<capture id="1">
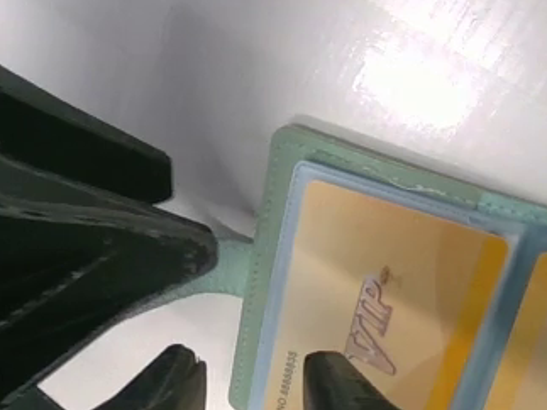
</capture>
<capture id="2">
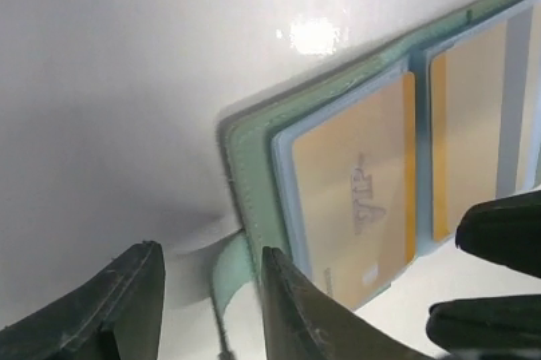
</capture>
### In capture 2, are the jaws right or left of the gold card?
Left.

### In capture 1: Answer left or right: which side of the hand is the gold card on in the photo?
Right.

